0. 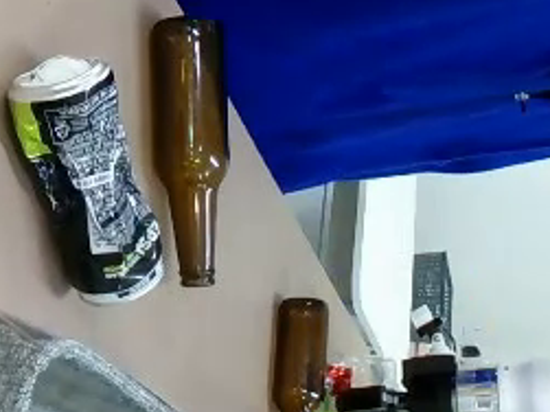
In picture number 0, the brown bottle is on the left.
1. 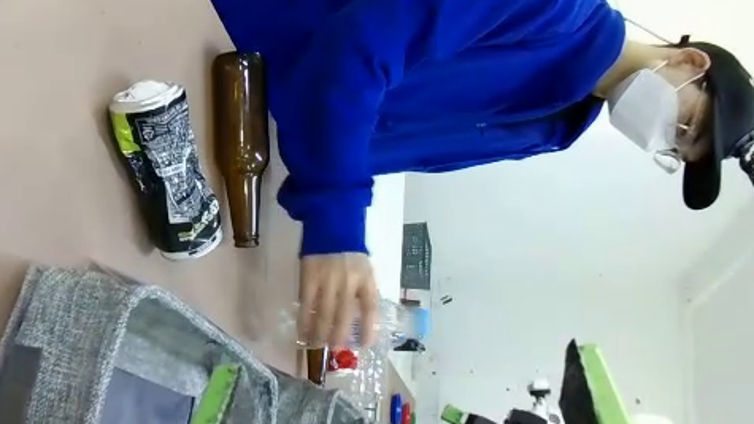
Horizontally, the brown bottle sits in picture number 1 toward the left.
